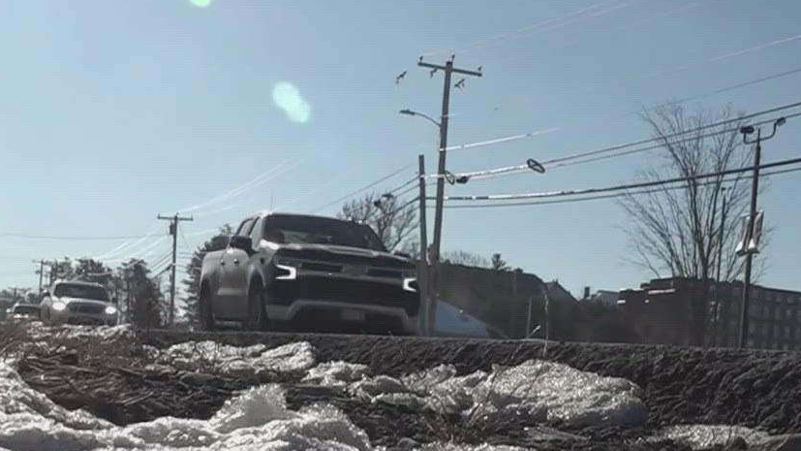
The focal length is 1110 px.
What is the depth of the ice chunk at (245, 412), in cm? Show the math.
Edges: (208, 420), (286, 399)
Physical size ≈ 27.3 cm
Size in the image = √((286 − 208)² + (420 − 399)²) = 81 px
Distance from the camera = focal length × physical size / size in the image = 1110 × 27.3 / 81 = 374.1 cm
